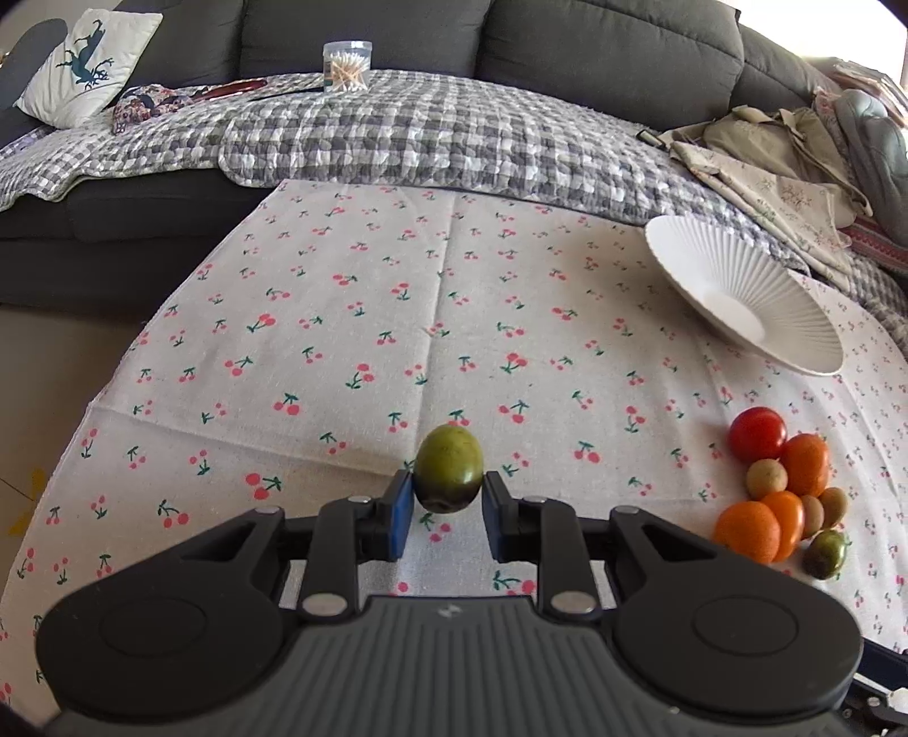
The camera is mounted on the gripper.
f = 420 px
To centre the small orange @ (748, 528) in a zoomed-in view, which direction should the image itself be dragged, left or right?
[1] left
[2] right
=> 1
If every pixel's x is replaced by image width minus x, does the green fruit @ (449, 459) then sit to the left or right of the orange tomato @ (805, 454)?
[1] right
[2] left
=> 1
With x increasing rightward, is the step dx from the image centre to the orange tomato @ (805, 454) positive?
[1] no
[2] yes
=> 2
From the camera's view, does putting your hand on the left side of the small orange @ (748, 528) and pushing move the small orange @ (748, 528) toward the green fruit @ (449, 459)?
[1] no
[2] yes
=> 1
